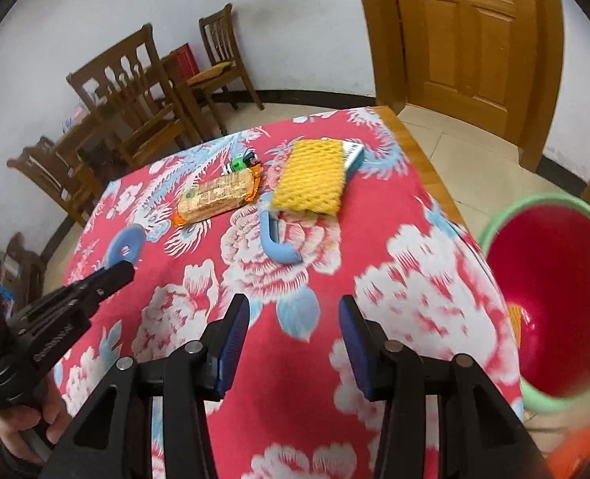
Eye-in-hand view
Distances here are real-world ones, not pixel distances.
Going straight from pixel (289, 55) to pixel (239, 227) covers 1586 mm.
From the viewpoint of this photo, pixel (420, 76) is 1074 mm away.
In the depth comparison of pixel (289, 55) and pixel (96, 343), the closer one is pixel (96, 343).
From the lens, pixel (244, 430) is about 125 mm away.
